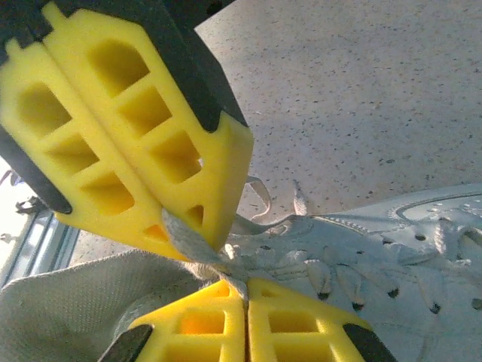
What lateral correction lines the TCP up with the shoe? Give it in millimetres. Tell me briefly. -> 55mm right or so.
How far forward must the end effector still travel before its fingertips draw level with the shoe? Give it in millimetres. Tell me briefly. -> 15mm more.
